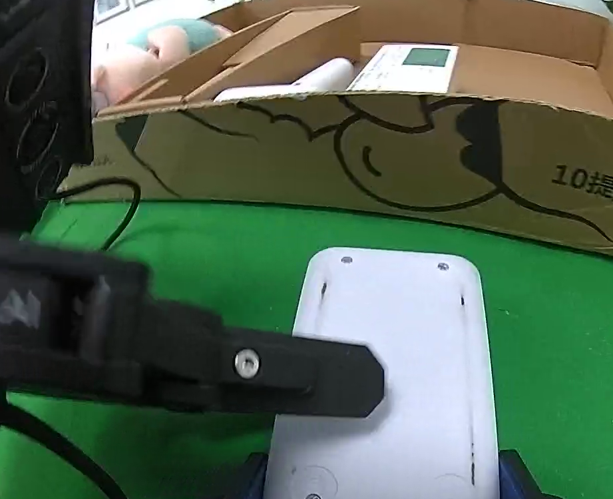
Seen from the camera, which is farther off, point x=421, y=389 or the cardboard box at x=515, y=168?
the cardboard box at x=515, y=168

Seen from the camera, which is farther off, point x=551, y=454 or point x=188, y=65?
point x=188, y=65

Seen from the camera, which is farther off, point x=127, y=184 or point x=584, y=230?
point x=127, y=184

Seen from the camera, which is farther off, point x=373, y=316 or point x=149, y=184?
point x=149, y=184

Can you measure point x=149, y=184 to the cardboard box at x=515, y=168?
about 0.209 m

